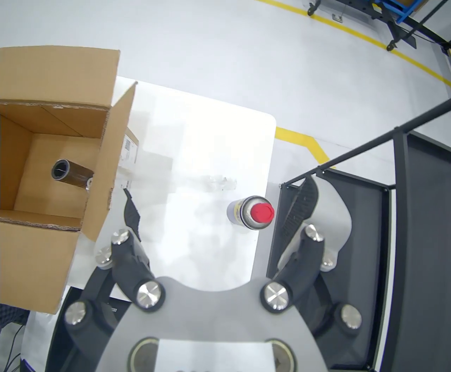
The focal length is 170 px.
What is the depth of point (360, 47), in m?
1.58
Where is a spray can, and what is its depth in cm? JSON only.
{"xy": [252, 212], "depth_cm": 29.6}
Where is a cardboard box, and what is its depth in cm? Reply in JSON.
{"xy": [53, 60], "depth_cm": 30.3}
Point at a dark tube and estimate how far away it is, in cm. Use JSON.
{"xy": [69, 173], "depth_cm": 29.8}
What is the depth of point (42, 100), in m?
0.30
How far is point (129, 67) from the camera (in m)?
1.30
